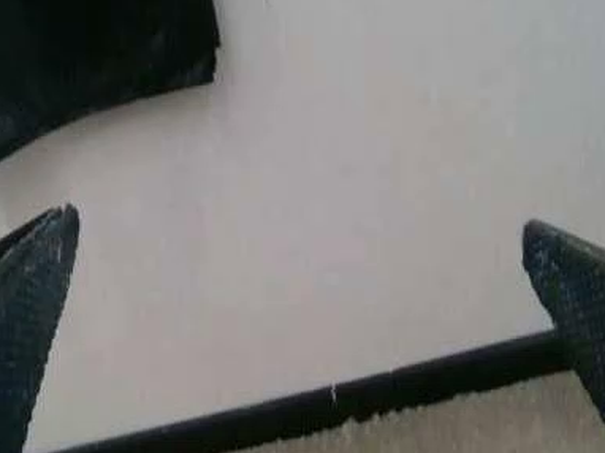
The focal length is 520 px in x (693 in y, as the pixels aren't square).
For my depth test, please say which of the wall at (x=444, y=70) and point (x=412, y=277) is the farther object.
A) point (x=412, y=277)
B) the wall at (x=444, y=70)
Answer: A)
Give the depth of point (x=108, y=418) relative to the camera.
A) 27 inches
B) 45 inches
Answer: A)
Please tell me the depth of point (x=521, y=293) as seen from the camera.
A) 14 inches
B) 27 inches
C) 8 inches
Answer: B)
